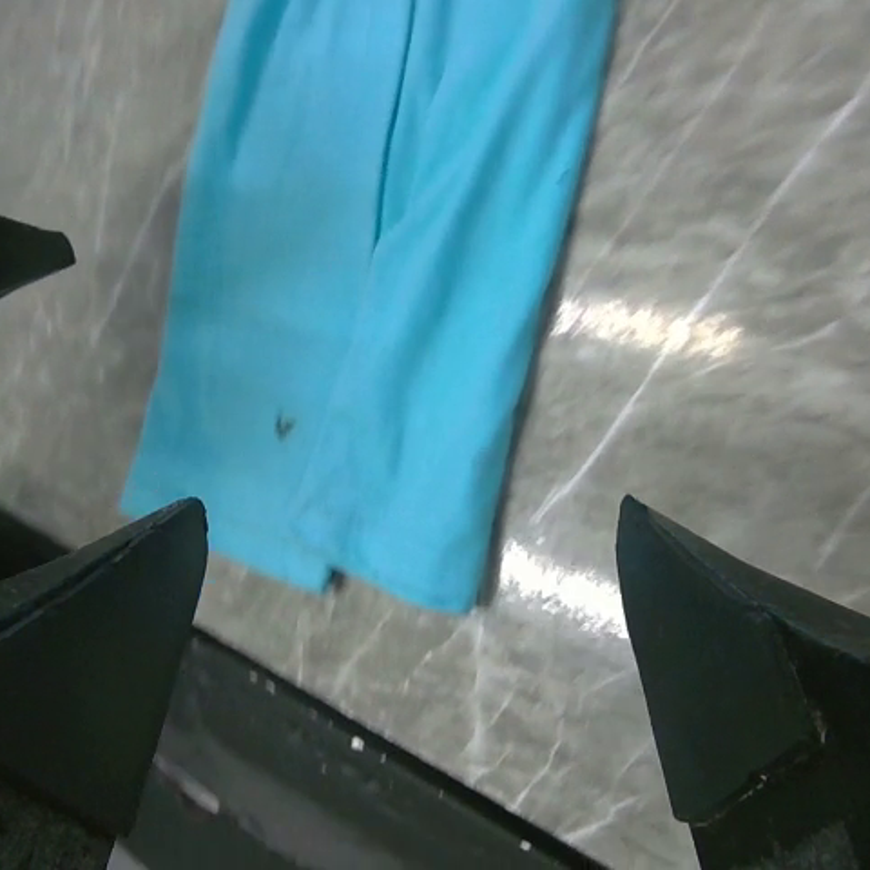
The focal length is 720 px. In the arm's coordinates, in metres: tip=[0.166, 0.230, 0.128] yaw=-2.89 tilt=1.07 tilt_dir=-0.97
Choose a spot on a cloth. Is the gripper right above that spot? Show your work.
Cloth: pixel (392, 145)
Spot straight below the gripper: (607, 511)
Error right in the image ≈ -0.089 m
Error up in the image ≈ 0.156 m
Image right, in the arm's axes = (cos(yaw), sin(yaw)) = (cos(-2.89), sin(-2.89)) = (-0.969, -0.249)
Image up, in the arm's axes = (-sin(yaw), cos(yaw)) = (0.249, -0.969)
Move = error right × image right + error up × image up = -0.089 × (-0.969, -0.249) + 0.156 × (0.249, -0.969) = (0.125, -0.129) m
Goal = tip + move = (0.166, 0.230) + (0.125, -0.129) = (0.291, 0.101) m
Distance to move = √(0.125² + (-0.129)²) = 0.180 m
Lined up (within 0.02 m)? 0.180 ≥ 0.02, so no
